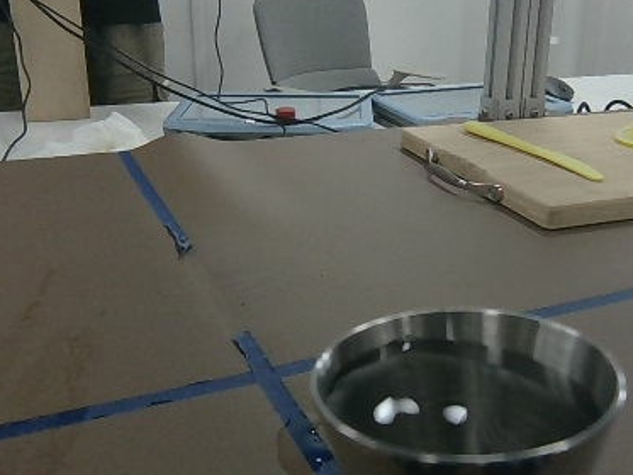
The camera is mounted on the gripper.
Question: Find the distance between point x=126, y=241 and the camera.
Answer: 51.4 cm

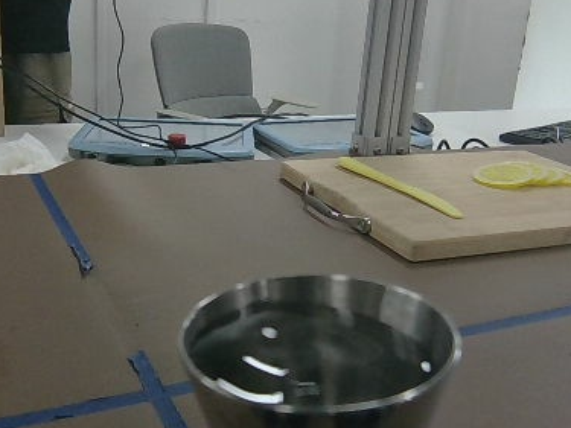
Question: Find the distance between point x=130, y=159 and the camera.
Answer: 110.1 cm

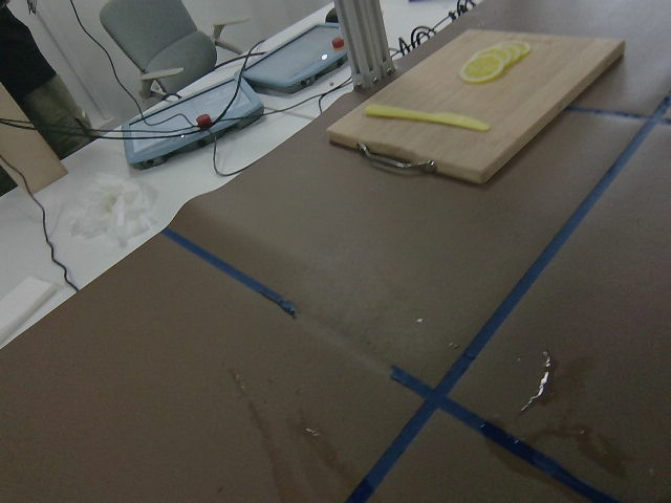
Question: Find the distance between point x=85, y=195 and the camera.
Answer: 102.1 cm

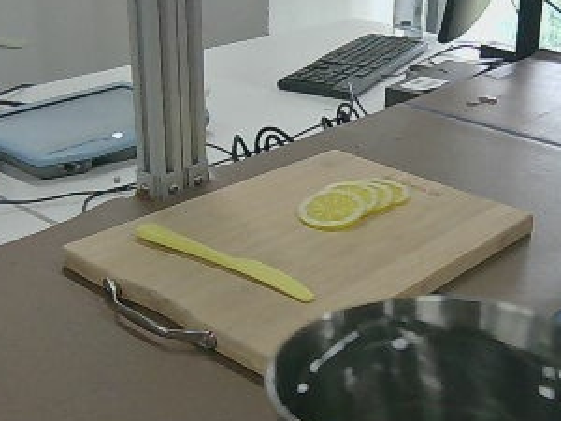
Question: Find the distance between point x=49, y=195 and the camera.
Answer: 109.3 cm

